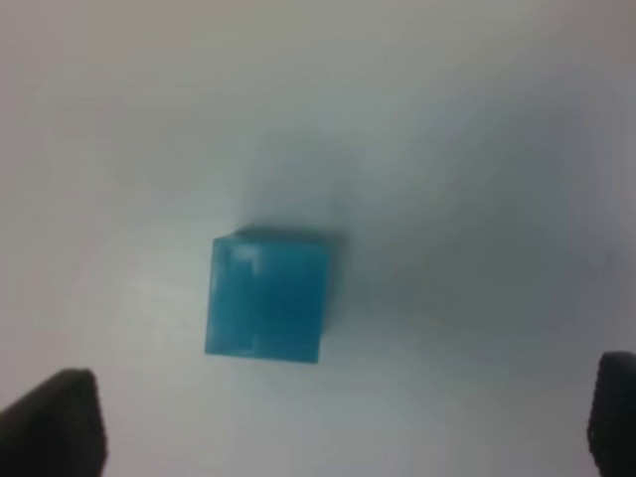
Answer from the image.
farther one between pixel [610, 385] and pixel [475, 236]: pixel [475, 236]
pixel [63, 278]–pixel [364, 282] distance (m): 0.123
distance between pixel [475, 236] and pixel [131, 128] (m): 0.147
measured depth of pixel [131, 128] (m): 0.247
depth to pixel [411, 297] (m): 0.251
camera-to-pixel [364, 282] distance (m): 0.250
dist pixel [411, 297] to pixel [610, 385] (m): 0.140
